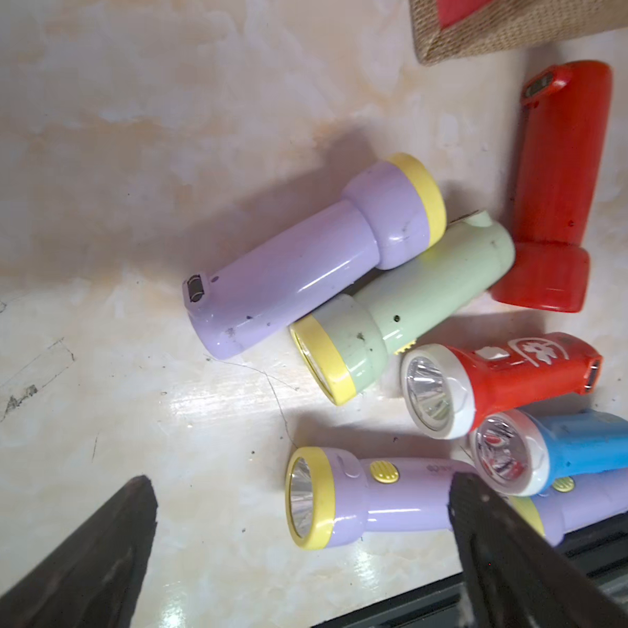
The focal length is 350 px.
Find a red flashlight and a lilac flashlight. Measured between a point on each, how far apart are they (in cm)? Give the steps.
Red flashlight: pixel (565, 99), depth ≈ 17.9 cm
Lilac flashlight: pixel (244, 302), depth ≈ 14.7 cm
Difference in the image plane ≈ 18.6 cm
Depth difference = 17.9 − 14.7 = 3.2 cm
Distance = √(difference in the image plane² + depth difference²) = √(18.6² + 3.2²) = 18.9 cm
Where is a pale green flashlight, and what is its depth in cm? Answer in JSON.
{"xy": [359, 328], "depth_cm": 15.7}
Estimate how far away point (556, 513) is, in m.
0.223
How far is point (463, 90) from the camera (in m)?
0.192
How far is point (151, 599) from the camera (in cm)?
20.2
